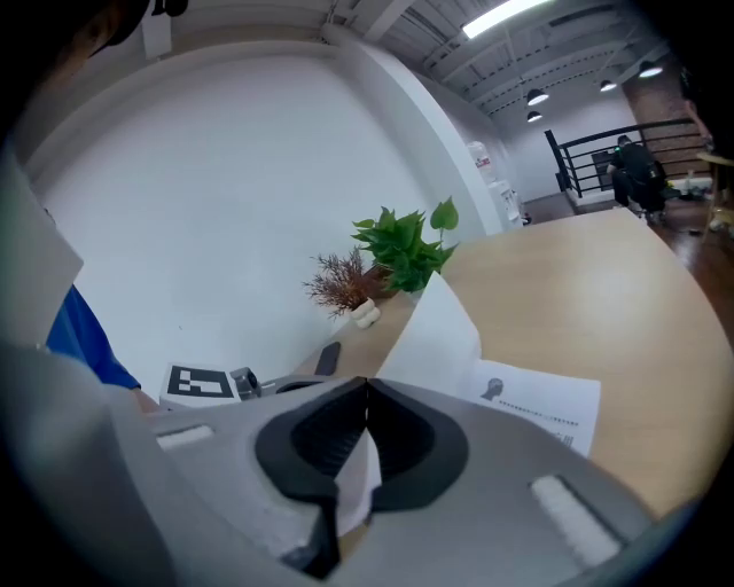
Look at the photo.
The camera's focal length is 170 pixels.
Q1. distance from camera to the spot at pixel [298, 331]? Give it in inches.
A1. ~25.4 in

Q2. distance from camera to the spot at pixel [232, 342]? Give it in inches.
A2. ~20.1 in

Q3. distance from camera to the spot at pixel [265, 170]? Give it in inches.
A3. ~22.8 in

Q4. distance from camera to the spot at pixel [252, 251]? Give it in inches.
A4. ~22.2 in

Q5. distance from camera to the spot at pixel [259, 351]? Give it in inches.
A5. ~22.1 in

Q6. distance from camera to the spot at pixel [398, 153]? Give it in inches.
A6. ~40.0 in

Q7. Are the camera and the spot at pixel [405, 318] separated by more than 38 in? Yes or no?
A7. no

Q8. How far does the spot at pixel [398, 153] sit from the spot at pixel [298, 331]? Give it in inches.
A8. ~51.1 in

